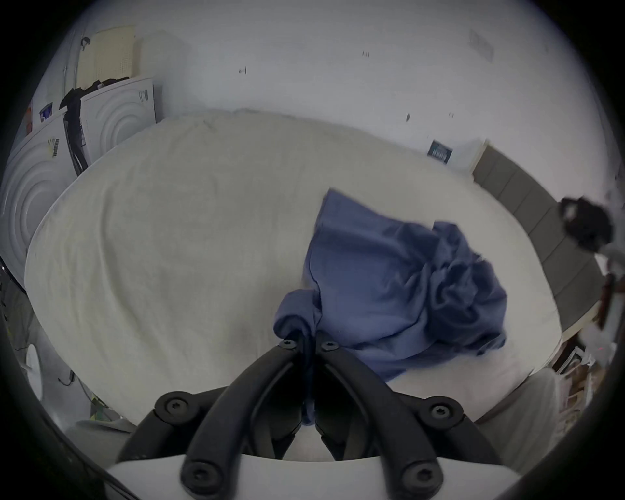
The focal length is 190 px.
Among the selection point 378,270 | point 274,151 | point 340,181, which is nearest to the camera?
point 378,270

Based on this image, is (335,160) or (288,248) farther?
(335,160)

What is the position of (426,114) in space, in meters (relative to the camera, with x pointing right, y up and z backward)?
(0.680, 0.816, -0.772)

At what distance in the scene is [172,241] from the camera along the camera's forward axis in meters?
0.21

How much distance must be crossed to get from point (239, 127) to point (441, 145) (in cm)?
118.6

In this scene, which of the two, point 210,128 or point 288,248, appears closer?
point 288,248

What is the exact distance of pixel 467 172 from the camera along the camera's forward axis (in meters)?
0.91

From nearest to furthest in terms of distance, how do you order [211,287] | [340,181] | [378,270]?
[211,287]
[378,270]
[340,181]

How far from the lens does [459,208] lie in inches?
18.39

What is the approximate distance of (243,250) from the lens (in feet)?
0.73

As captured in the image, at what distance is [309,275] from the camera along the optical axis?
21.6 centimetres

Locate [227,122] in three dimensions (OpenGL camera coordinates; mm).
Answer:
(-351, 530, -591)

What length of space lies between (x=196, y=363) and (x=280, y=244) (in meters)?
0.17

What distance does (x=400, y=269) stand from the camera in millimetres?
235

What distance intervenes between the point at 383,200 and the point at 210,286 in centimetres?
35.2

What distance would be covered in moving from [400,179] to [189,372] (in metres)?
0.60

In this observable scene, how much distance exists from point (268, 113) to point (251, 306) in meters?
1.01

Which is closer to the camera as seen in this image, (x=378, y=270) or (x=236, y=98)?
(x=378, y=270)

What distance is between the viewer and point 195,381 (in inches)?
4.78

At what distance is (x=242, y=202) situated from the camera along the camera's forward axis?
277 mm

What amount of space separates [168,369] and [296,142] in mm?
594

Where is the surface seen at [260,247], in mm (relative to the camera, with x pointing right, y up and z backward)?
(-67, 4, -230)

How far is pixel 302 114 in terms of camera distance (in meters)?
0.87
